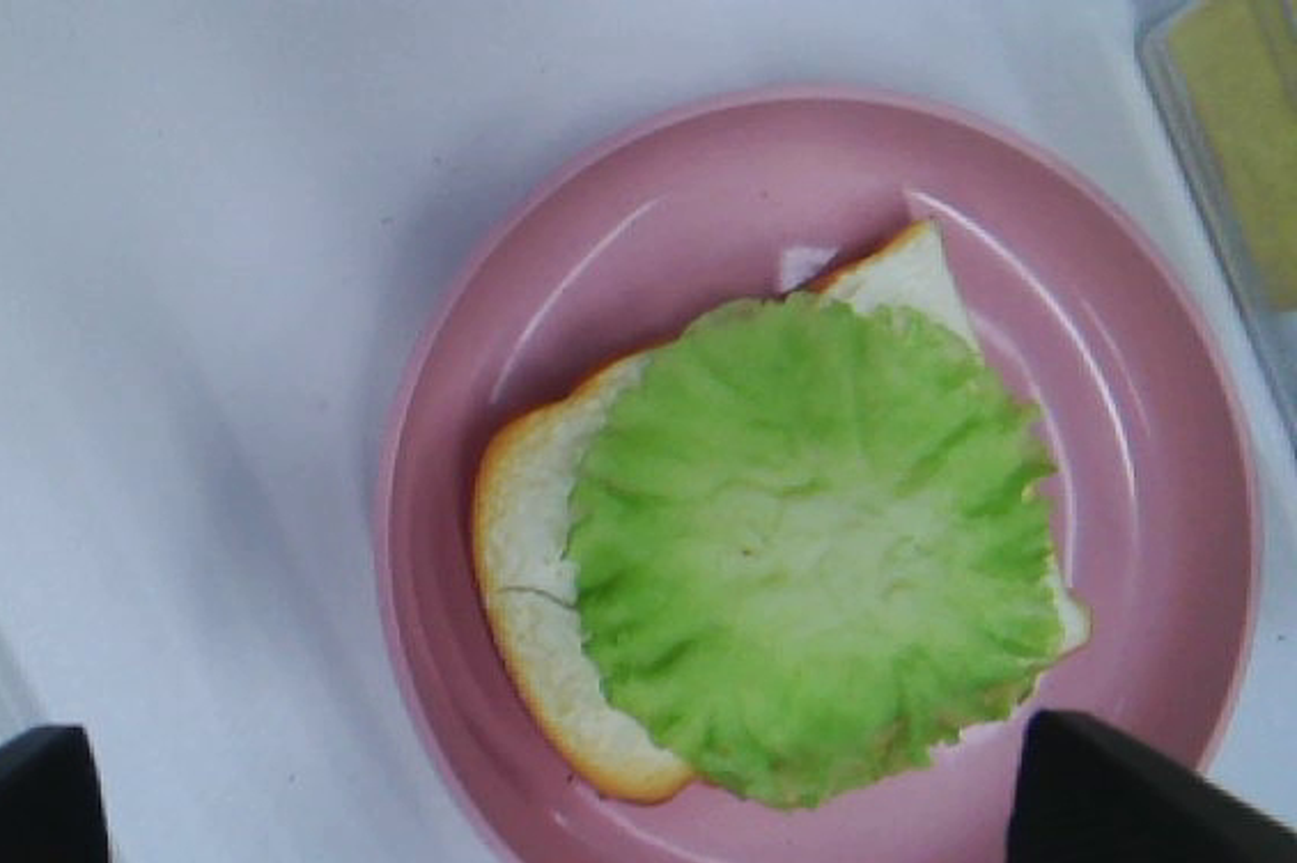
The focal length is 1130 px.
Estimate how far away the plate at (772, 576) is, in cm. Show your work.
Real span ≈ 20.4 cm
Edge pixels: (505, 854), (1121, 214)
Span in pixels = √((1121 − 505)² + (854 − 214)²) = 888 px
Depth = focal length × real span / span in pixels = 1130 × 20.4 / 888 = 26.0 cm
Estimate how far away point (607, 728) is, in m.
0.26
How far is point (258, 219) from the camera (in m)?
0.27
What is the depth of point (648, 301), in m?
0.27
